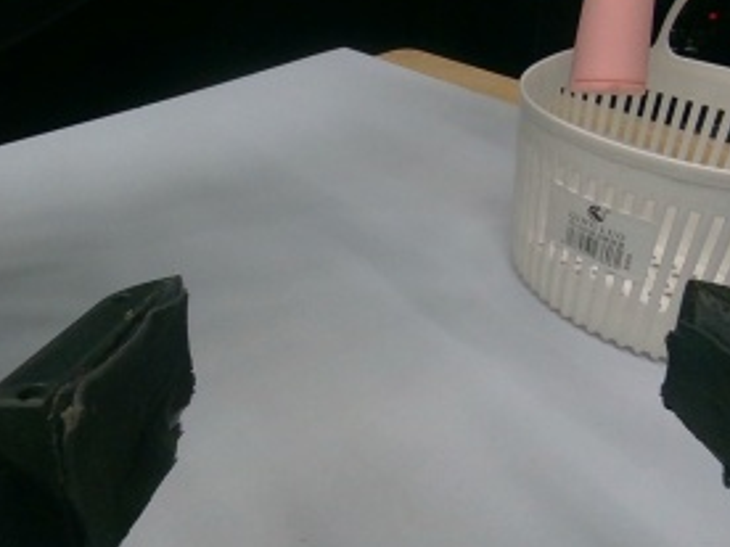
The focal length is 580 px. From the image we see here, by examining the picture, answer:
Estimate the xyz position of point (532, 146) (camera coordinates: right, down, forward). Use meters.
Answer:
(0.075, -0.057, 0.258)

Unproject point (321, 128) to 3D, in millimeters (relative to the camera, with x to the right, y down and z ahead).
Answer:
(-37, -123, 487)

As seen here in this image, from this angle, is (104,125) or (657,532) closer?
(657,532)

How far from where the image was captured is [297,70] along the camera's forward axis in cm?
60.7

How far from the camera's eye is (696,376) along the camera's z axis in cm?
8.5

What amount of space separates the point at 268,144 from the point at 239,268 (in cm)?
16.8

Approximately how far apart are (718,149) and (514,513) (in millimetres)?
213

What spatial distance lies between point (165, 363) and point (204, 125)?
0.457 meters

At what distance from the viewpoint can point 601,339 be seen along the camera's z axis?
27.4 centimetres

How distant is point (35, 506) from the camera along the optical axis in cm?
6.4

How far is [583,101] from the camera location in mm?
319

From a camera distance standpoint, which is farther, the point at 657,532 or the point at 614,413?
the point at 614,413

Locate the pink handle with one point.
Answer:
(614, 27)

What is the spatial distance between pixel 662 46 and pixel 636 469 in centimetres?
21.0

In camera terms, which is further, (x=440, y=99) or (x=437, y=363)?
(x=440, y=99)

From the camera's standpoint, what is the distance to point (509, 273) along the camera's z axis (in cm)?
31.9

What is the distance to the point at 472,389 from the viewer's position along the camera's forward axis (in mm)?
255

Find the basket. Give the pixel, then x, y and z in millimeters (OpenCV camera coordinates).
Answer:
(710, 210), at (124, -23, 205)

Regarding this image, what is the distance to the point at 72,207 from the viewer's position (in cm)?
40.1
